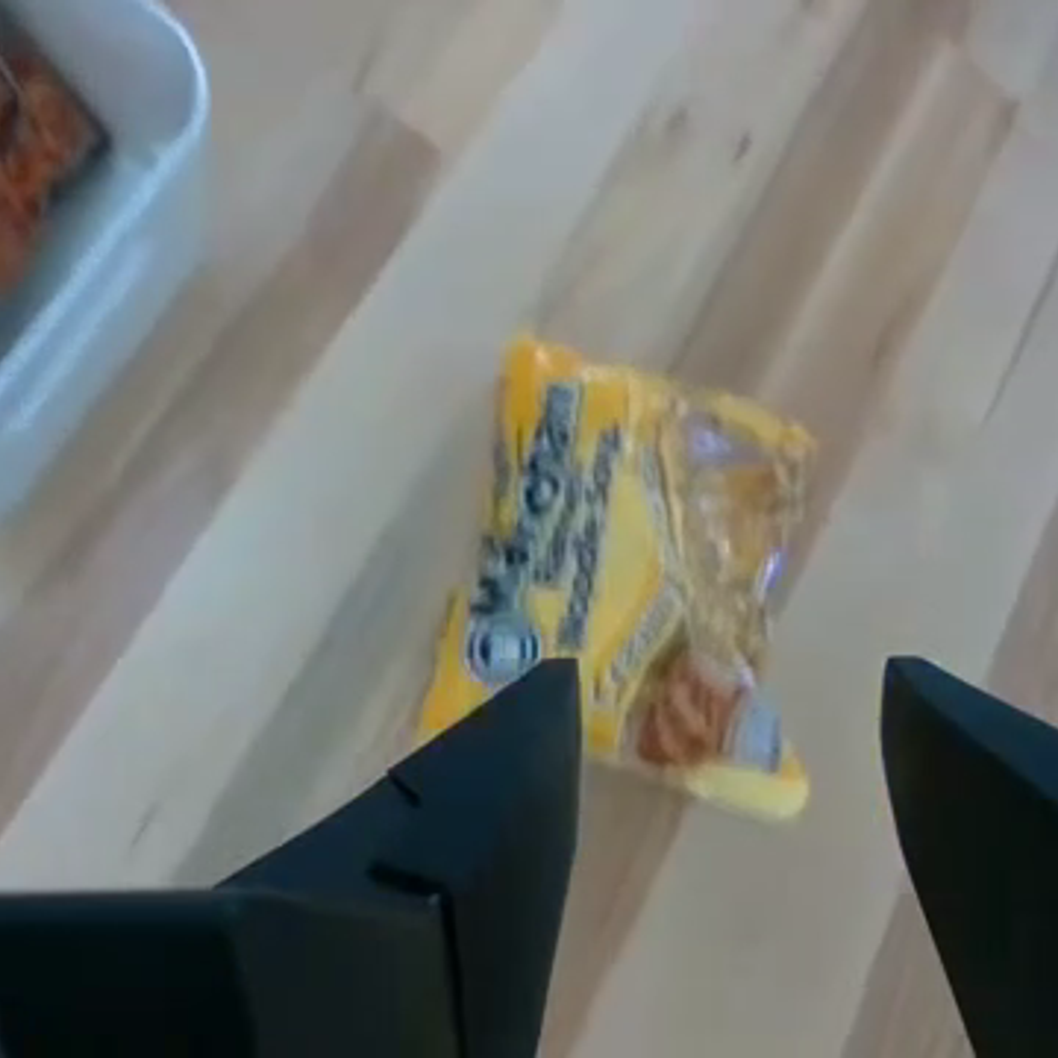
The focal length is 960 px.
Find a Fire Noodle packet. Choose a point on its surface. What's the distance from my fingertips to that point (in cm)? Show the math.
Where the fingertips would meet: at (732, 704), depth ≈ 11.0 cm
Fire Noodle packet: at (650, 471), depth ≈ 29.3 cm
Ahead = object depth − fingertip depth = 29.3 − 11.0 = 18.3 cm
Right of the fingertips ≈ -0.8 cm
Down from the fingertips ≈ -3.9 cm
Straight-line distance = √(ahead² + right² + down²) = √(18.3² + (-0.8)² + (-3.9)²) = 18.7 cm
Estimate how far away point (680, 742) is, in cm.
28.1
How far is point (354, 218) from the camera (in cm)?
30.7
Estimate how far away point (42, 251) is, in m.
0.267
